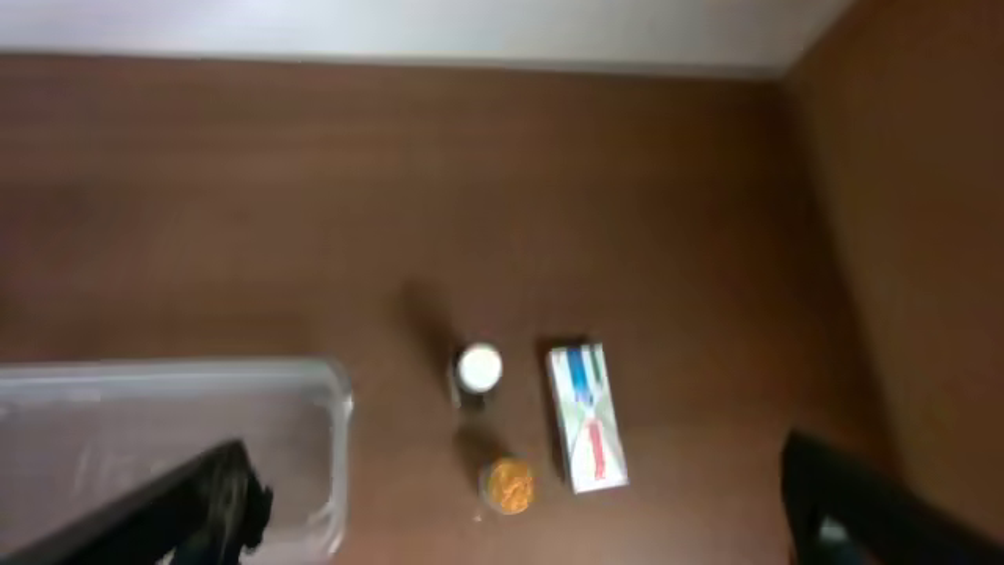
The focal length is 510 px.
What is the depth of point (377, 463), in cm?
43.7
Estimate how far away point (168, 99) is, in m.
0.516
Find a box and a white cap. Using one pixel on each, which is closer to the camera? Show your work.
Box: at (576, 366), depth ≈ 46.2 cm
White cap: at (479, 366), depth ≈ 36.4 cm
Comparison: 36.4 < 46.2
Closer: white cap
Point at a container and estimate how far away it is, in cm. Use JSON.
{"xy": [105, 422], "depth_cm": 41.5}
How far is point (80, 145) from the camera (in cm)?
48.7
